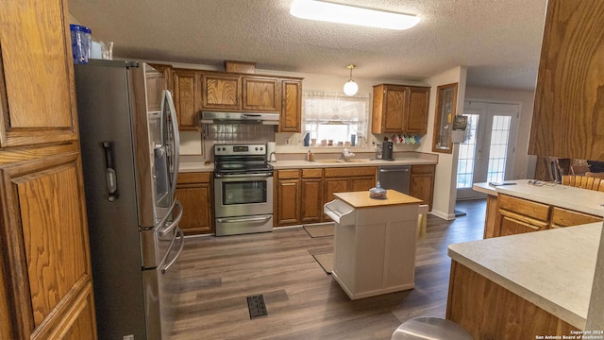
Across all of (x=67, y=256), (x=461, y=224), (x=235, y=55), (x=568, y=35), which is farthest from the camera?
(x=461, y=224)

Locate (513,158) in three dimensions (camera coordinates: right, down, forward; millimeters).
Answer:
(4662, -260, 6047)

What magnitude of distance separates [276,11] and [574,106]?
7.28ft

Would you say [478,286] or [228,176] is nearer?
[478,286]

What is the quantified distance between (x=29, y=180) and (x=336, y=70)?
399 cm

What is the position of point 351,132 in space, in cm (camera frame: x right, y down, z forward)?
(88, -66, 489)

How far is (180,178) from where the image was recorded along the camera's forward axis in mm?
3453

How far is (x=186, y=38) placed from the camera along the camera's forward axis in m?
2.87

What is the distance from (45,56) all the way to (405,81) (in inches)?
199

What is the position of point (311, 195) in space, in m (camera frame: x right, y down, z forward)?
(0.15, 0.37, 4.07)

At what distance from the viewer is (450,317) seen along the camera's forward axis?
4.21 ft

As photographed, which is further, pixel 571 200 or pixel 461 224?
pixel 461 224

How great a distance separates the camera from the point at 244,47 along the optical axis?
125 inches

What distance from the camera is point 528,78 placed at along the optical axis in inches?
186

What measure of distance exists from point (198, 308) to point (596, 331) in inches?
91.6

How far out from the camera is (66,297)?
1.06 metres

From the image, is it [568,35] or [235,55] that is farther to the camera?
[235,55]

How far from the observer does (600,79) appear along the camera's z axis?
54 centimetres

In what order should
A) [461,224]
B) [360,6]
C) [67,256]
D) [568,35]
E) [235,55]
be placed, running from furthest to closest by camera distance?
[461,224], [235,55], [360,6], [67,256], [568,35]

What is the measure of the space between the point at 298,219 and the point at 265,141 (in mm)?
1309

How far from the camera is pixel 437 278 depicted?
8.77 feet

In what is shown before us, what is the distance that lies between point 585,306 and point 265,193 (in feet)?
10.7

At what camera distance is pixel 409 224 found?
2373mm
